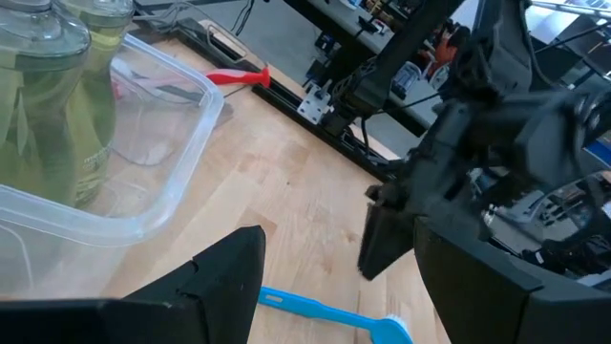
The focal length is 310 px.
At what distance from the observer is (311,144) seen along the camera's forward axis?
24.20 inches

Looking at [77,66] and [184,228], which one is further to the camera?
[184,228]

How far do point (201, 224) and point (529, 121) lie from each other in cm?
33.0

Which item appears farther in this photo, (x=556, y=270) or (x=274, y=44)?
(x=274, y=44)

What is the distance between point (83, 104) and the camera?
0.208 meters

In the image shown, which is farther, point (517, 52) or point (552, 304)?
point (517, 52)

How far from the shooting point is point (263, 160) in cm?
49.9

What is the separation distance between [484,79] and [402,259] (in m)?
0.338

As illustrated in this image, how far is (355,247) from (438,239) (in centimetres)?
40.3

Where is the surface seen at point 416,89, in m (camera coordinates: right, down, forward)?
(0.402, -0.316, 1.139)

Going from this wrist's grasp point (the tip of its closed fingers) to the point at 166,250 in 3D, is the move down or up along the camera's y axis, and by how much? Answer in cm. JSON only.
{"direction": "down", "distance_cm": 5.8}

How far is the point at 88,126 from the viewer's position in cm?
22.5

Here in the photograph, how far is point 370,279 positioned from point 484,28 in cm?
27.4

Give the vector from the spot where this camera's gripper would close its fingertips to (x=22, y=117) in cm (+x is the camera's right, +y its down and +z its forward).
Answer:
(-15.3, -4.8, 4.3)

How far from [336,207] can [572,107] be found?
1.124ft

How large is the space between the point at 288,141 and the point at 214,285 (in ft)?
1.694

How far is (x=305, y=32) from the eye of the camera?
3946 mm

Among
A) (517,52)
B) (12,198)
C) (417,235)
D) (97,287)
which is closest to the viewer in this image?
(417,235)

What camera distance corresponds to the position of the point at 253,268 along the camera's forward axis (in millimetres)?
90

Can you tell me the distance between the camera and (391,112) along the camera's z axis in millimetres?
991

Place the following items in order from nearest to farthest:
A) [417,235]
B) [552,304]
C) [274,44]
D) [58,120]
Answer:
[552,304]
[417,235]
[58,120]
[274,44]

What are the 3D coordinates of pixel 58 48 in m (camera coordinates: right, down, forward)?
(-0.112, -0.057, 0.137)

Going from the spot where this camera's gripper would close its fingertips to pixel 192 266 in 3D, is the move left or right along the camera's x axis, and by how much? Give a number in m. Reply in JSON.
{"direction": "left", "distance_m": 0.037}

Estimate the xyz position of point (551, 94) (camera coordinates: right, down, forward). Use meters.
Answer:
(0.187, -0.062, 0.234)

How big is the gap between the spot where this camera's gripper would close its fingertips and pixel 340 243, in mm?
367

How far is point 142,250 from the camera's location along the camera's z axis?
29.8cm

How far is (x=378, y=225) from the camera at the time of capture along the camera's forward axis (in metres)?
0.300
